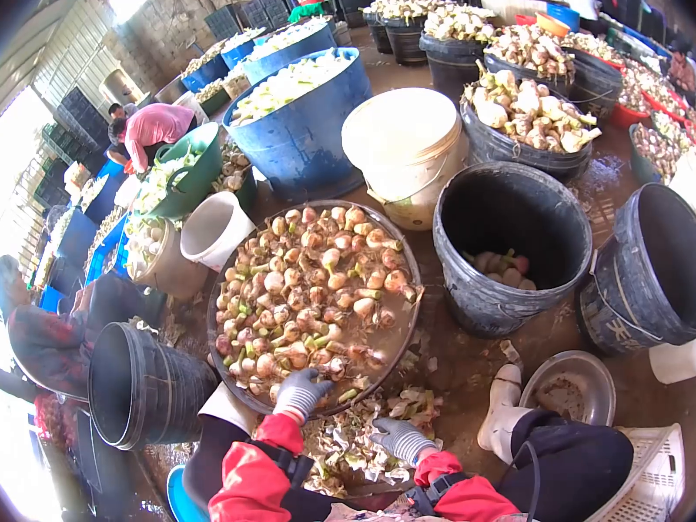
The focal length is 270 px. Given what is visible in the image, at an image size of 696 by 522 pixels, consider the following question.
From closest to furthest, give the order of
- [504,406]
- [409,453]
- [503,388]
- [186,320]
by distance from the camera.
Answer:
1. [409,453]
2. [504,406]
3. [503,388]
4. [186,320]

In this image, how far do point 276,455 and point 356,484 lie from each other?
41.0 centimetres

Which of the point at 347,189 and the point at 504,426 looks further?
the point at 347,189

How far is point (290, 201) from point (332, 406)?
0.827 metres

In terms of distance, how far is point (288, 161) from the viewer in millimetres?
849

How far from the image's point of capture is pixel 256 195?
1216mm

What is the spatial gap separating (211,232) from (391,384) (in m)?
0.724

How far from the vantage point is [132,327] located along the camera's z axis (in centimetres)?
55.1

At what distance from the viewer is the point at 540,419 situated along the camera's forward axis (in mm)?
320

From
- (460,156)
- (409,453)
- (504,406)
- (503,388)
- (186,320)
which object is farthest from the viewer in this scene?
(186,320)

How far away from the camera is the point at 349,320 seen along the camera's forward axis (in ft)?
2.016

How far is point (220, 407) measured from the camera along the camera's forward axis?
0.562 meters

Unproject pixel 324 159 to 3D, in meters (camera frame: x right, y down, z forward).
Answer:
(-0.080, -0.337, 0.851)

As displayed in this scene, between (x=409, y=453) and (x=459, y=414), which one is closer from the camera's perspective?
(x=409, y=453)

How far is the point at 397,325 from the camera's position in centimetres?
58.3

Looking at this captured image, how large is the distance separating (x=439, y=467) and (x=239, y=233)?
0.831 meters

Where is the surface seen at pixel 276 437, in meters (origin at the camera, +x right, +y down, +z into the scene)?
(-0.112, 0.270, 0.339)

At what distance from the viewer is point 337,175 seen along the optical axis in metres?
0.929

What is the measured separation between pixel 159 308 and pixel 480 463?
4.692ft

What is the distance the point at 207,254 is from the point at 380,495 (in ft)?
2.691

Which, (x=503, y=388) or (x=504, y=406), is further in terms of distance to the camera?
(x=503, y=388)

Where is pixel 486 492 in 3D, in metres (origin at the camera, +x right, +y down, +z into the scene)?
(0.200, 0.336, 0.243)

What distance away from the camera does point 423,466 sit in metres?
0.325
